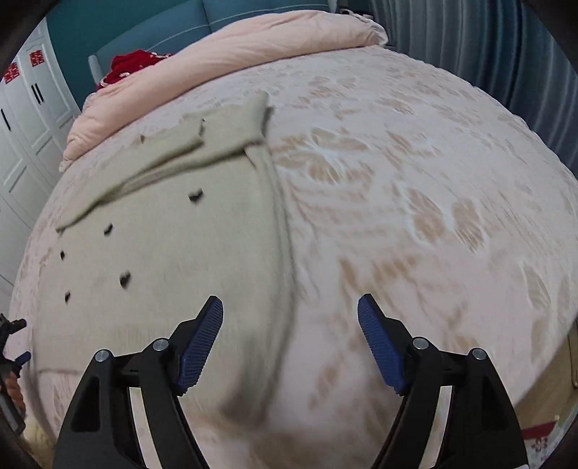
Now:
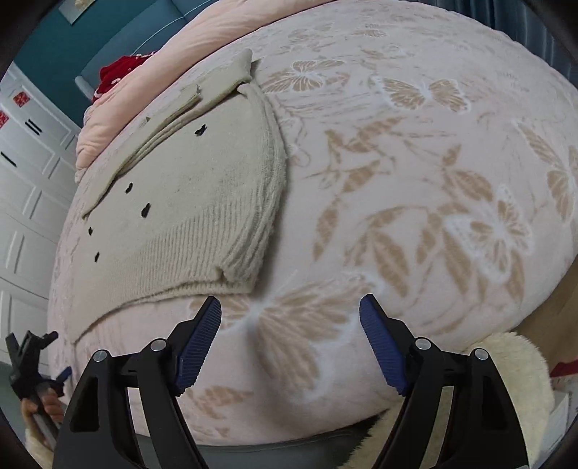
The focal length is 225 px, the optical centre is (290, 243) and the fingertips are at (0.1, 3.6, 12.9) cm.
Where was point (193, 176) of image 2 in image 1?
[183, 265]
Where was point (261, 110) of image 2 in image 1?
[270, 199]
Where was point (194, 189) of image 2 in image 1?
[182, 284]
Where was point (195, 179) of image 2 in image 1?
[184, 270]
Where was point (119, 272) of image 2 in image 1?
[94, 338]
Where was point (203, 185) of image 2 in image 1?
[193, 286]
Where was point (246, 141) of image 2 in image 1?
[249, 243]
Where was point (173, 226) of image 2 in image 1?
[157, 324]
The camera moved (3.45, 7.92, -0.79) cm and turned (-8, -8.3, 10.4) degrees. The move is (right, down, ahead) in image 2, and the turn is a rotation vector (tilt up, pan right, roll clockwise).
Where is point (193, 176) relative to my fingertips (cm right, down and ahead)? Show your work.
In image 1: (183, 265)
Lens distortion: too large to triangulate
Depth by eye ≈ 21.5 cm
Right of the camera ≈ -10.2 cm
Down from the camera ≈ -7.1 cm
Offset = (right, down, depth) − fingertips = (-10.2, -7.1, 21.5) − (0.1, 3.6, 12.9) = (-10.3, -10.7, 8.6) cm
Between the fingers? no
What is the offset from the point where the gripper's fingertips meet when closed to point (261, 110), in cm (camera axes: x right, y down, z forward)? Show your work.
In image 1: (270, 199)
Lens distortion: too large to triangulate
Depth by eye ≈ 21.2 cm
Right of the camera ≈ -3.2 cm
Down from the camera ≈ -14.5 cm
Offset = (right, down, depth) − fingertips = (-3.2, -14.5, 21.2) − (0.1, 3.6, 12.9) = (-3.3, -18.1, 8.3) cm
Between the fingers? no
